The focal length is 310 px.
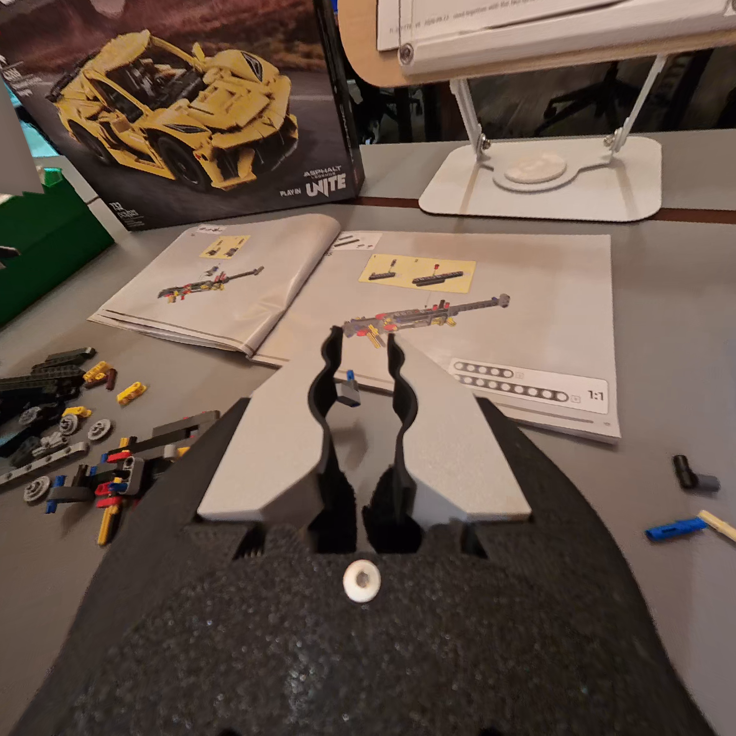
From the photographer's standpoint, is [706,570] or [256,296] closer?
[706,570]

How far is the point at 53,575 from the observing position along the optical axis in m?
0.20

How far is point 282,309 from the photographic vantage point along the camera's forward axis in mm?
291

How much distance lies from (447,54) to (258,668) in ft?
1.10

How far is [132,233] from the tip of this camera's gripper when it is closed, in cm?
55.2

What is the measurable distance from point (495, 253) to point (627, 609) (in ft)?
0.94

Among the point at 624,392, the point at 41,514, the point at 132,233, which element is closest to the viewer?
the point at 624,392

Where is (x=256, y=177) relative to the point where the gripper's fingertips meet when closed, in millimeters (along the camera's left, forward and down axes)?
(144, 247, -232)

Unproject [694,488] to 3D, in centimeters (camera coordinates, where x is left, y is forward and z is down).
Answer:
(-16.4, 15.5, 6.1)

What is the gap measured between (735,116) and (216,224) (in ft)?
6.68

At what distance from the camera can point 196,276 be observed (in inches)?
14.67

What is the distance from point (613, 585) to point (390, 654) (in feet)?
0.13

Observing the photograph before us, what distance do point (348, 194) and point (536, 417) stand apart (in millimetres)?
357

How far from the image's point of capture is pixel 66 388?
29.8 centimetres

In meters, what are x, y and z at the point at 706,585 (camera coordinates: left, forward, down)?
(-0.147, 0.134, 0.095)

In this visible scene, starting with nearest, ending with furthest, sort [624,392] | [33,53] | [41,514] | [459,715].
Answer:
[459,715], [624,392], [41,514], [33,53]

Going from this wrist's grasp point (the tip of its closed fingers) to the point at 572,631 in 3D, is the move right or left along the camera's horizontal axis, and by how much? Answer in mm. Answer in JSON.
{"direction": "right", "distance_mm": 30}

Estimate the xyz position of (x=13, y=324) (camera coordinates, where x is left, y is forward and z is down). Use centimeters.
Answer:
(46.4, 40.4, -5.7)

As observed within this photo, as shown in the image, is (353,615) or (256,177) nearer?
(353,615)

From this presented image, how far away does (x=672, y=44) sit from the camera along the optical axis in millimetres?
184

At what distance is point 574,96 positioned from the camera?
1.70 m

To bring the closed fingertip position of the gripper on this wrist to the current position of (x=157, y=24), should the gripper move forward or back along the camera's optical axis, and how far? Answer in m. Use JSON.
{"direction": "forward", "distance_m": 0.146}

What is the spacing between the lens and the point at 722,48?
1.83 meters

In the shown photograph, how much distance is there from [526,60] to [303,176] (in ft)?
0.86

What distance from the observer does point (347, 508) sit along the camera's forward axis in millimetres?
185

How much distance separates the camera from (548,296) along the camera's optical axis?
0.795 feet

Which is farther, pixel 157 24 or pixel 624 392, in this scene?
pixel 157 24
